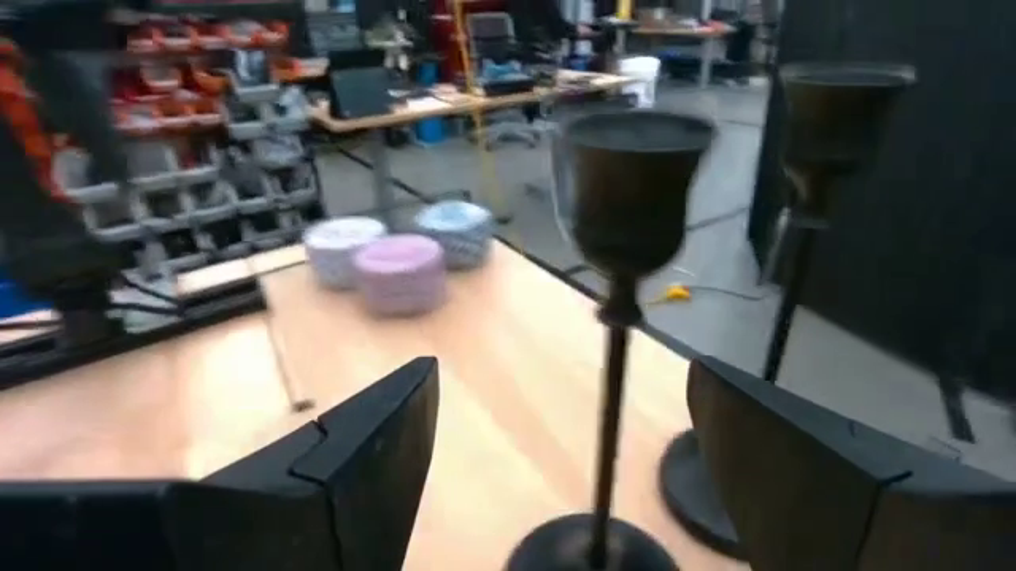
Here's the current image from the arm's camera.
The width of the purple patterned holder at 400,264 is 59 millimeters.
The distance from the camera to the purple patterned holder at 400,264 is 343 millimeters.
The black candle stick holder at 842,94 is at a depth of 132 millimeters.
